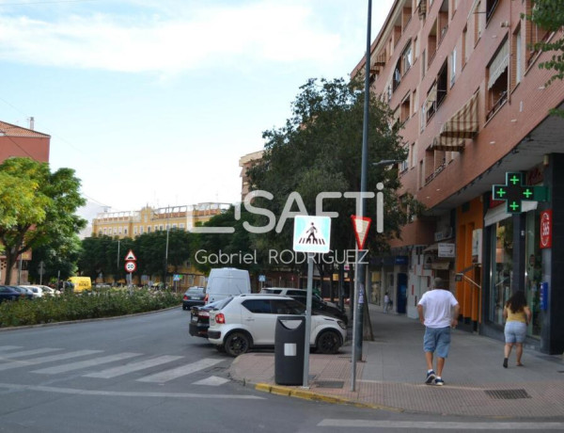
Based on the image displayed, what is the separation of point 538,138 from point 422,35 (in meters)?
21.1

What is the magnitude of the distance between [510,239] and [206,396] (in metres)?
13.1

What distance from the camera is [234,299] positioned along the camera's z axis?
17.2m

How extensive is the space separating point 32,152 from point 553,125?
58.2 m

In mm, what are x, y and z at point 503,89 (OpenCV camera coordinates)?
(6934, -3960, 20594)

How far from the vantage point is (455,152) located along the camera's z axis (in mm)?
24797

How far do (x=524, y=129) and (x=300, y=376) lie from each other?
27.3ft

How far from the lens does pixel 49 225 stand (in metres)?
48.9

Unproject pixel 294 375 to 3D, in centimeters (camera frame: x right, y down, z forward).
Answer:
(22, 281, 1166)

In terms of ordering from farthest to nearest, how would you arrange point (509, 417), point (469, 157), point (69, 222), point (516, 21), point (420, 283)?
1. point (69, 222)
2. point (420, 283)
3. point (469, 157)
4. point (516, 21)
5. point (509, 417)

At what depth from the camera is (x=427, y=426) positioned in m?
8.73

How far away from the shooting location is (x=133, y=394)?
10.5 meters

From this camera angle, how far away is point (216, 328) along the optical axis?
55.2 ft

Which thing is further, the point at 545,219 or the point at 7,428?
the point at 545,219

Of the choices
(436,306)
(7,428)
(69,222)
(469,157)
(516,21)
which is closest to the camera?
(7,428)

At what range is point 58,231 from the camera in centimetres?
4981

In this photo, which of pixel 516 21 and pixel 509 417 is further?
pixel 516 21

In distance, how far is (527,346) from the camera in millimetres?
17609

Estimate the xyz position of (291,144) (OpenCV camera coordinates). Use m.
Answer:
(0.40, -2.89, 26.44)

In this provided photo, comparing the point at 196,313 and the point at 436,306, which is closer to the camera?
the point at 436,306

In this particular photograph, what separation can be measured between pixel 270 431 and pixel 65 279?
7402 centimetres

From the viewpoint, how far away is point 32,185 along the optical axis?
43500 millimetres

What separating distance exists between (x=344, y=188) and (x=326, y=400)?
12.6 metres
